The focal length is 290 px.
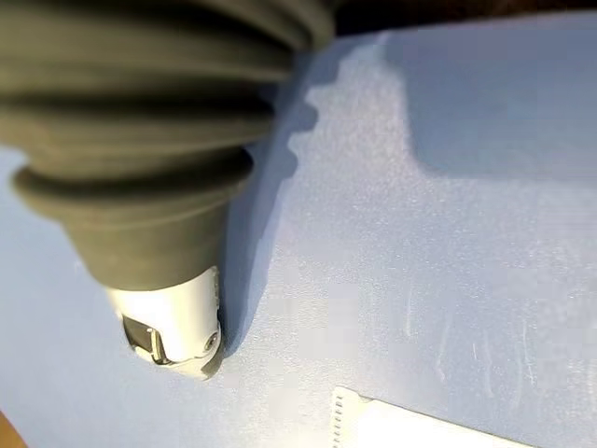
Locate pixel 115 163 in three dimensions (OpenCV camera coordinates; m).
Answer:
(-0.067, -0.029, 0.117)

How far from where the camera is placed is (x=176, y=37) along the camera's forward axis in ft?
0.309

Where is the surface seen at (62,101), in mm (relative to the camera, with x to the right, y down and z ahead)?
(-73, -45, 97)

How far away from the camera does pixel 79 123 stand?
101mm

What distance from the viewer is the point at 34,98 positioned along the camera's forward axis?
0.314 feet

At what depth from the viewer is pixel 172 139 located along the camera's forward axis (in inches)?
4.47

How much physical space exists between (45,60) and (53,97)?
12 millimetres

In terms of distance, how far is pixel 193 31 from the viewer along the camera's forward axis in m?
0.096

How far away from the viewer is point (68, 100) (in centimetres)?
9.7

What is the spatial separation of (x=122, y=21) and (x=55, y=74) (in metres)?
0.027

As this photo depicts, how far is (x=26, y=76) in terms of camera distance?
91 mm

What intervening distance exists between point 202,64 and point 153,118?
0.026 m

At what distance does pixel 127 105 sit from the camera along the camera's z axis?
10.3 centimetres

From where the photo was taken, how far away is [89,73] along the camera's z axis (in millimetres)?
92

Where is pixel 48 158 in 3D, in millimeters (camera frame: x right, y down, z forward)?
(-92, -31, 116)

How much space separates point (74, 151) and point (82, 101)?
0.82 inches
